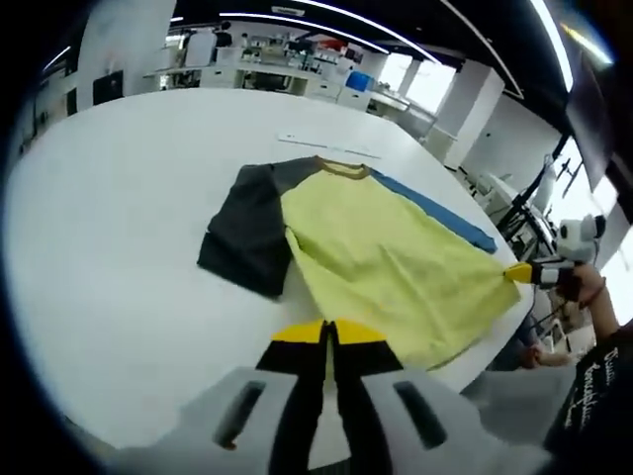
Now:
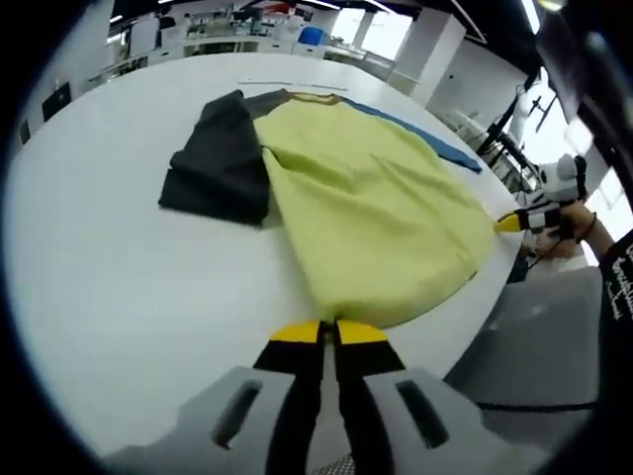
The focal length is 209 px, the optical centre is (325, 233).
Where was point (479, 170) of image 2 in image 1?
[493, 250]
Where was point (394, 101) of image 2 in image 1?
[425, 169]
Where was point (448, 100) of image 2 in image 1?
[483, 159]
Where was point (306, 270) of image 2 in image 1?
hidden
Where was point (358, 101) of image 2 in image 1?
[387, 173]
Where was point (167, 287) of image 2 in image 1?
[196, 331]
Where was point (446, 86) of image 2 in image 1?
[482, 144]
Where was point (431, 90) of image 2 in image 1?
[467, 148]
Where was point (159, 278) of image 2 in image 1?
[191, 323]
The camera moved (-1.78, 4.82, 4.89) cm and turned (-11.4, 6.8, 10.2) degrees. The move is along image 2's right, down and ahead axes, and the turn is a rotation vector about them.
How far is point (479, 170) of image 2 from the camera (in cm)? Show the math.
Match in image 1: (493, 250)
Lens distortion: too large to triangulate
Estimated depth ≈ 45.2 cm
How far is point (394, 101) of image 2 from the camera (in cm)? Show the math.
Match in image 1: (425, 169)
Lens distortion: too large to triangulate
Estimated depth ≈ 58.2 cm
